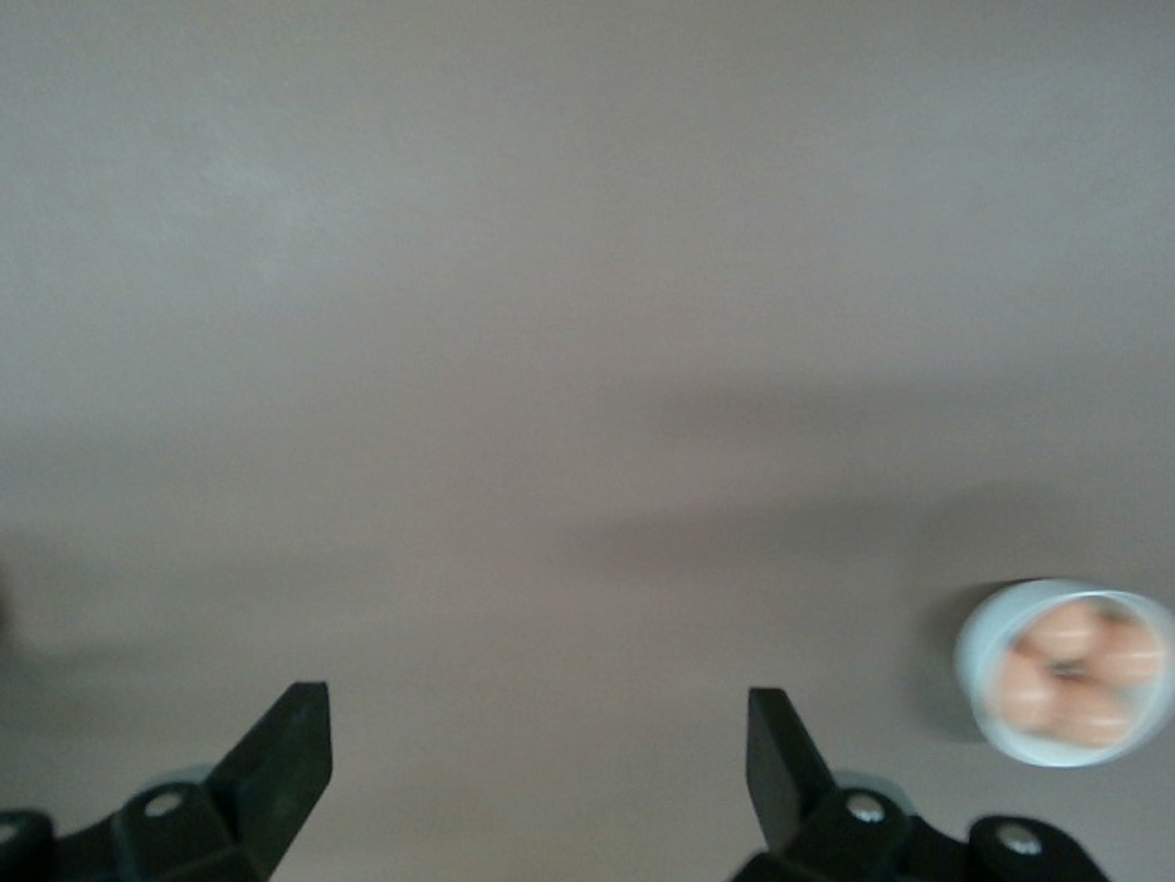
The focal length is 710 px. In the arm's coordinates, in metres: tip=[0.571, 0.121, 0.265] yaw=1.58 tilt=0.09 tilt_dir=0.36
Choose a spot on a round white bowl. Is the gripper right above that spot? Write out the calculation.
Round white bowl: pixel (1069, 671)
Where the gripper would land: (555, 454)
Offset right in the image ≈ 0.314 m
Offset up in the image ≈ -0.137 m
Image right, in the arm's axes = (cos(yaw), sin(yaw)) = (cos(1.58), sin(1.58)) = (-0.009, 1.000)
Image up, in the arm's axes = (-sin(yaw), cos(yaw)) = (-1.000, -0.009)
Move = offset right × image right + offset up × image up = 0.314 × (-0.009, 1.000) + (-0.137) × (-1.000, -0.009) = (0.134, 0.315) m
Goal = tip + move = (0.571, 0.121) + (0.134, 0.315) = (0.705, 0.436) m
Length of the move = √(0.134² + 0.315²) = 0.342 m
Lined up (within 0.02 m)? 0.342 ≥ 0.02, so no
